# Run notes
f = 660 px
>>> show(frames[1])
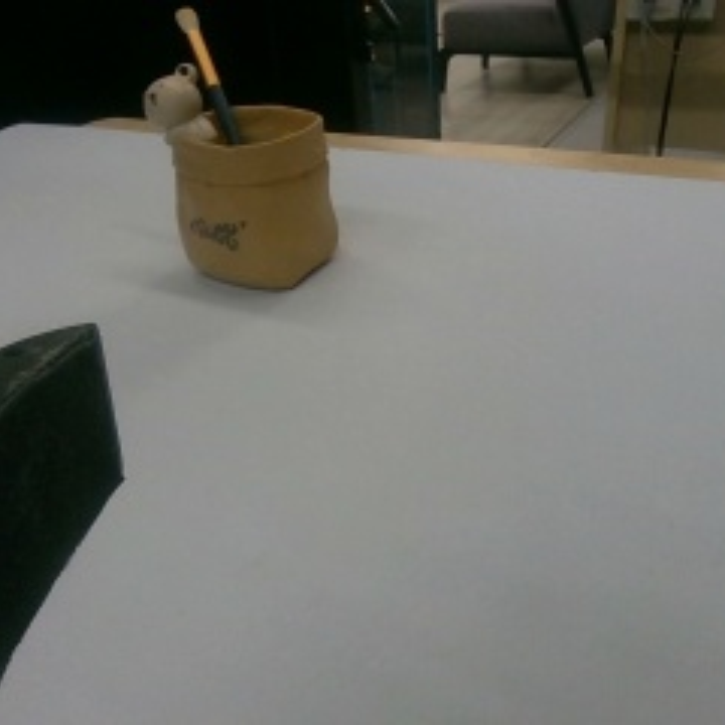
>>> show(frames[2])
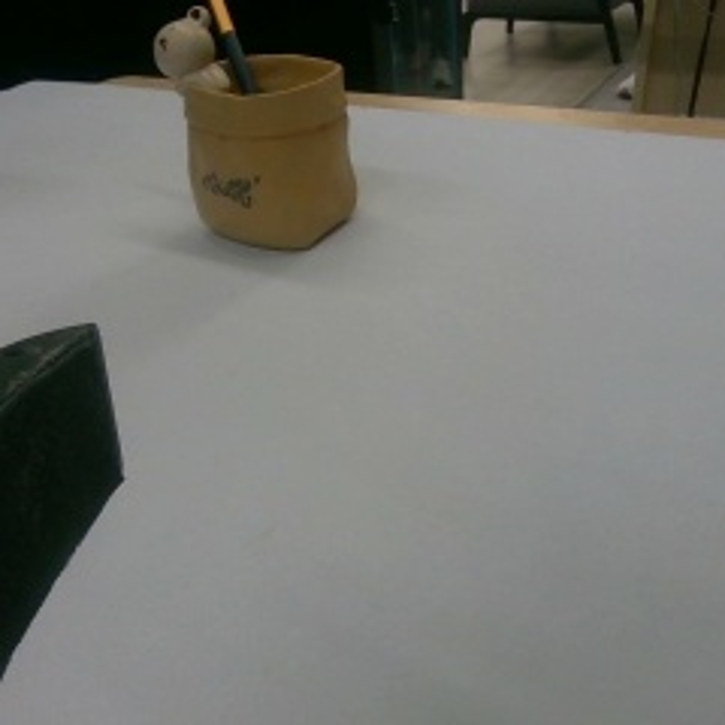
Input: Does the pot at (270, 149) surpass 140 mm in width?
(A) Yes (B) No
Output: (B)
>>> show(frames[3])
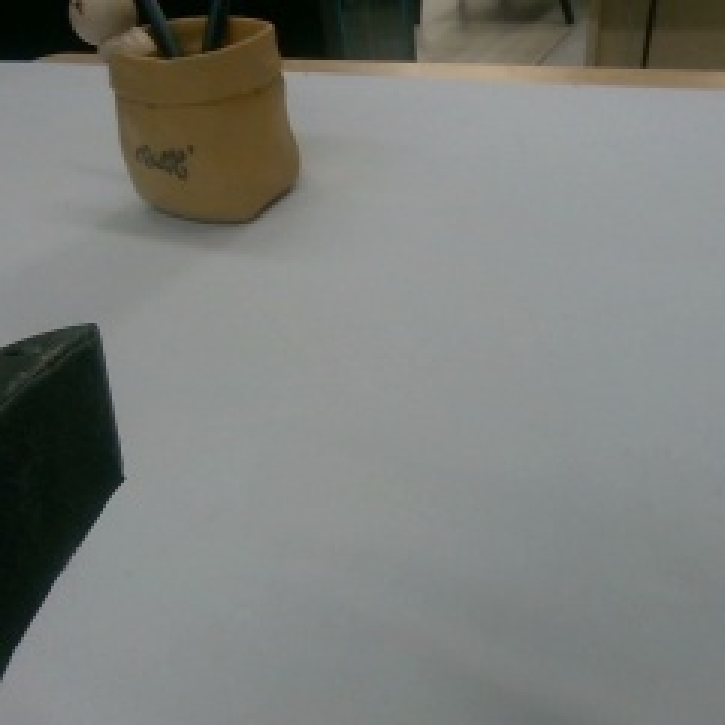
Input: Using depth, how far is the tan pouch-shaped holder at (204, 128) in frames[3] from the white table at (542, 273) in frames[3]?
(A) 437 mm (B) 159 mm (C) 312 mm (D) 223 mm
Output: (B)
